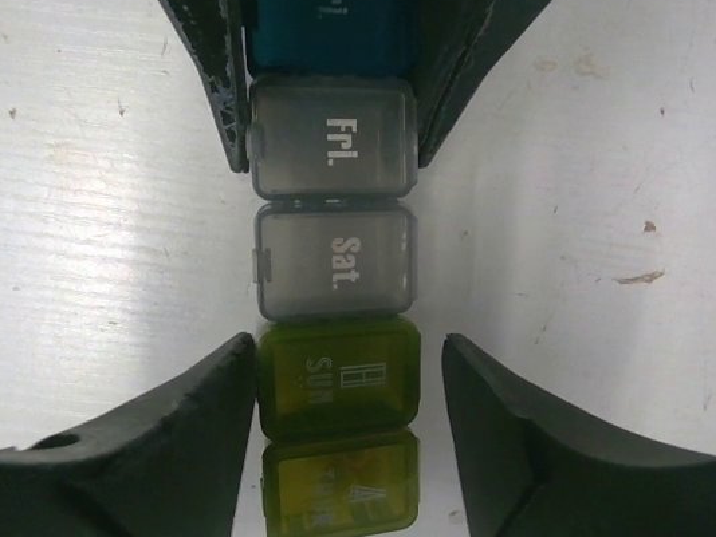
Is the spot at pixel (10, 413) less than 80 millimetres out from the lens?
No.
Does the spot at pixel (197, 293) fall at a range of less than 120 millimetres from the camera?
No.
Where along the depth axis is the spot at pixel (152, 14), counting from the camera? No need to be exact. Say it as you would aloud.
One hundred forty-four millimetres.
Distance, the spot at pixel (587, 166) to the spot at pixel (164, 162)? No need to be exact. Say it as you would aloud.
One hundred twenty-six millimetres.
What depth would a depth sensor at the camera report for the spot at pixel (164, 162)? No need to be exact. Say it as you would aloud.
One hundred forty-nine millimetres.
Straight-line distance, the spot at pixel (197, 293) to the spot at pixel (333, 426)? No need to be exact. Say it as you would aloud.
Fifty-eight millimetres.
